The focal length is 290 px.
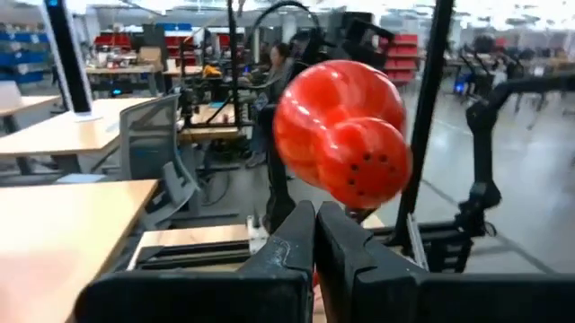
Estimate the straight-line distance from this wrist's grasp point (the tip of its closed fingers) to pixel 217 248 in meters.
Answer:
0.773

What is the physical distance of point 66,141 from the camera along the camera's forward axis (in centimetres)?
185.8

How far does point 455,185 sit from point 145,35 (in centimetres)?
490.9

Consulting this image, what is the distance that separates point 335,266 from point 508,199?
3449 mm

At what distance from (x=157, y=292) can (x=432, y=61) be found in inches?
30.41

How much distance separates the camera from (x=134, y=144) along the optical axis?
141.3cm

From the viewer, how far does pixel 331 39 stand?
0.373 m

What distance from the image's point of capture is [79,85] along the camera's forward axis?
7.537ft

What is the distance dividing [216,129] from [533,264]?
239.4 centimetres

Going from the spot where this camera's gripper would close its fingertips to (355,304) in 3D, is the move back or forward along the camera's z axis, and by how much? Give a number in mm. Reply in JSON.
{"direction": "back", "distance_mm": 49}

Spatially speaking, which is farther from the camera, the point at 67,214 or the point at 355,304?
the point at 67,214

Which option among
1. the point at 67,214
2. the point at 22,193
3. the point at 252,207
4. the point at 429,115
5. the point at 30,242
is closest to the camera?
the point at 429,115

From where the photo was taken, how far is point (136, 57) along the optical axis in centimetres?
437.2

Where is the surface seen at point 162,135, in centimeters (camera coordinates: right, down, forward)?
(-70.6, -16.1, 161.2)

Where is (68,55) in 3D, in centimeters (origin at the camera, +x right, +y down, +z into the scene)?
(-167.0, -82.5, 218.1)

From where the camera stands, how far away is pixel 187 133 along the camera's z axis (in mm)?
2088

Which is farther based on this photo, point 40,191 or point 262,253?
point 40,191

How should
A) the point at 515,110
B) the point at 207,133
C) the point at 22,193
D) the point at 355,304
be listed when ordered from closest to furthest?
the point at 355,304
the point at 22,193
the point at 207,133
the point at 515,110

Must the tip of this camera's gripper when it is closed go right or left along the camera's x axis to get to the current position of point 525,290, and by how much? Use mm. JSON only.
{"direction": "right", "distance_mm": 19}

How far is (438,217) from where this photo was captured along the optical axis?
8.155 ft

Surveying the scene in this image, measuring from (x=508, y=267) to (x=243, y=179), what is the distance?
2.311 meters

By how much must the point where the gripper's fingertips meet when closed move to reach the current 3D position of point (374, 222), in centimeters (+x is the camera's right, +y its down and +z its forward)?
(26.8, 17.1, 84.3)

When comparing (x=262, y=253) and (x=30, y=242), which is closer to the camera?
(x=262, y=253)

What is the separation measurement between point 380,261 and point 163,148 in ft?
5.684

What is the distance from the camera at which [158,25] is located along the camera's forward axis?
461.0 cm

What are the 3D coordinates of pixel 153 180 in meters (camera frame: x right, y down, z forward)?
(-0.610, 0.076, 1.300)

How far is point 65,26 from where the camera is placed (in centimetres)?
210.2
